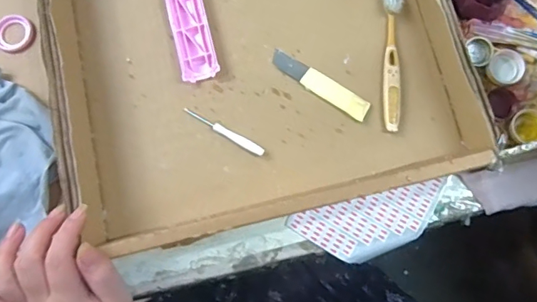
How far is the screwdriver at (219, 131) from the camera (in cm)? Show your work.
Edge pixels: (184, 108), (264, 155)
Physical span across the view ~ 8.5 cm
Apparent span = sqrt((264 - 184)**2 + (155 - 108)**2) = 93 px
Focal length ~ 470 px
Distance = focal length * physical span / apparent span = 470 * 8.5 / 93 = 43.0 cm
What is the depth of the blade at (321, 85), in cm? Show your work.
Edge pixels: (272, 56), (367, 114)
Physical span across the view ~ 10.3 cm
Apparent span = sqrt((367 - 272)**2 + (114 - 56)**2) = 111 px
Distance = focal length * physical span / apparent span = 470 * 10.3 / 111 = 43.6 cm
